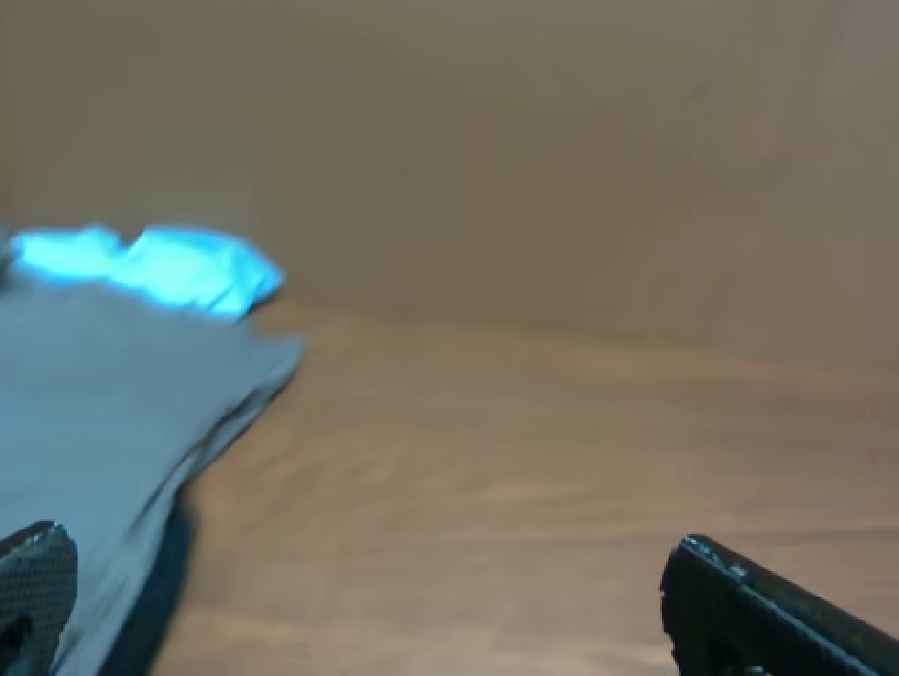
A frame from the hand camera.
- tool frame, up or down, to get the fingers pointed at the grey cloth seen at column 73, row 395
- down
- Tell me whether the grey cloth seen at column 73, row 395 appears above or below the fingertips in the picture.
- above
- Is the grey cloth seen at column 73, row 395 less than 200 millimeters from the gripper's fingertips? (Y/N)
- N
